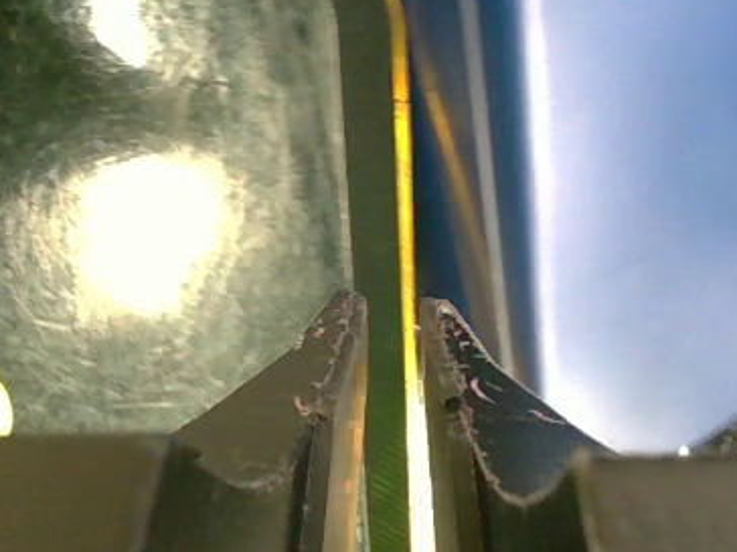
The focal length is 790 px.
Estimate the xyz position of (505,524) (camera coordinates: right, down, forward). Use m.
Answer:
(0.008, 0.015, 0.049)

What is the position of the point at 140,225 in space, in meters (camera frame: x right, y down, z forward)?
(-0.058, -0.013, 0.206)

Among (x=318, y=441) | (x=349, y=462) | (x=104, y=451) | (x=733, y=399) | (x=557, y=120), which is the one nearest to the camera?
(x=104, y=451)

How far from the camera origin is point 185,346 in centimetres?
22.6

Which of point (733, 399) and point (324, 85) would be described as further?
point (733, 399)

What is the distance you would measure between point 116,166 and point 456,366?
0.124m

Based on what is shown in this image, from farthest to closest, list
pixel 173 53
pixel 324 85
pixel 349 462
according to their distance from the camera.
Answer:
pixel 324 85 → pixel 173 53 → pixel 349 462

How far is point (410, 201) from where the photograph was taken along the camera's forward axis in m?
0.214

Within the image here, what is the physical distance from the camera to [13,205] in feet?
0.621

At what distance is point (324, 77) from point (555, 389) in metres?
0.103

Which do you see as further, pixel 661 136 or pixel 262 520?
pixel 661 136

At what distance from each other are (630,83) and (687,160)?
3.2 cm

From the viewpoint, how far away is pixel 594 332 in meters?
0.203

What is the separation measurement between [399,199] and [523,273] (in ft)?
0.142

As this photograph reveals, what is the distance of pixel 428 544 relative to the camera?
28.4 cm

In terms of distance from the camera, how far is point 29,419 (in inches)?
8.38

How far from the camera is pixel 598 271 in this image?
194 mm

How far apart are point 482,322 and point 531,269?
0.028 m

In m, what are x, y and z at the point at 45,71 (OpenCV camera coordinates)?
(-0.074, -0.047, 0.181)

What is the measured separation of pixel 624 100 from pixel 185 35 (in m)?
0.106

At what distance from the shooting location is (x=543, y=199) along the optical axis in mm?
178

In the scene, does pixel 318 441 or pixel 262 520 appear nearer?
pixel 262 520

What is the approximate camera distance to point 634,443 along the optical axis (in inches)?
9.11
